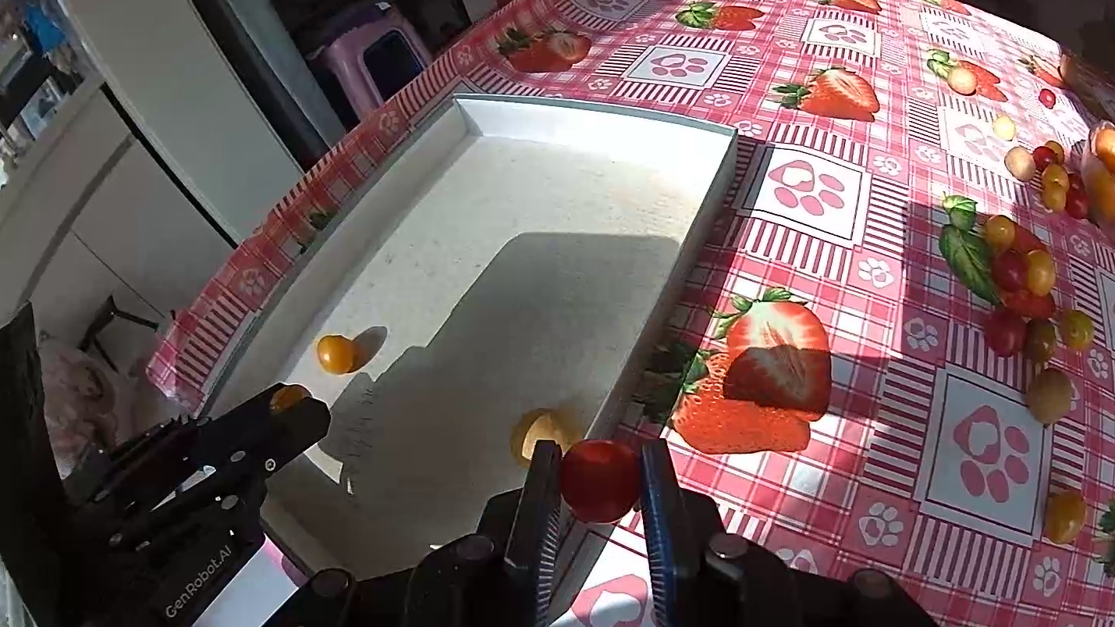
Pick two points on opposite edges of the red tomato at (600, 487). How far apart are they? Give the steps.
Actual size ≈ 2.1 cm
Opposite edges: (600, 439), (600, 523)
Size in the image = 523 - 439 = 84 px
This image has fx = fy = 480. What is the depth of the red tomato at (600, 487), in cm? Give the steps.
Depth = focal length × actual size / size in the image = 480 × 2.1 / 84 = 12.0 cm
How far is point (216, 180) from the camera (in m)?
0.887
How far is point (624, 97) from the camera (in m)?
0.322
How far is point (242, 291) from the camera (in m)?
0.241
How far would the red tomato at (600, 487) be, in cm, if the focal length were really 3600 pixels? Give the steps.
Depth = focal length × actual size / size in the image = 3600 × 2.1 / 84 = 90.0 cm
